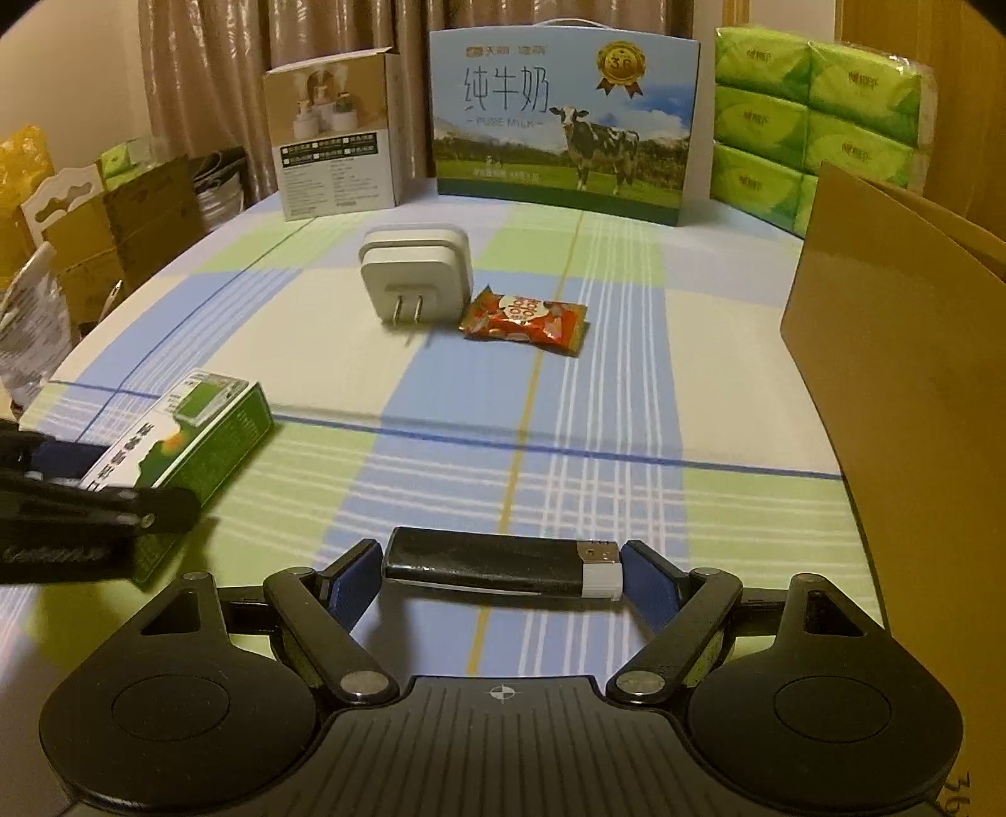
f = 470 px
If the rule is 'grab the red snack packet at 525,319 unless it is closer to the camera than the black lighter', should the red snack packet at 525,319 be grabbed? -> Yes.
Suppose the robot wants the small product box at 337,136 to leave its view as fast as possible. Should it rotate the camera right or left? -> Right.
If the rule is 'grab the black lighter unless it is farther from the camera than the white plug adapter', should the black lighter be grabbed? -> Yes.
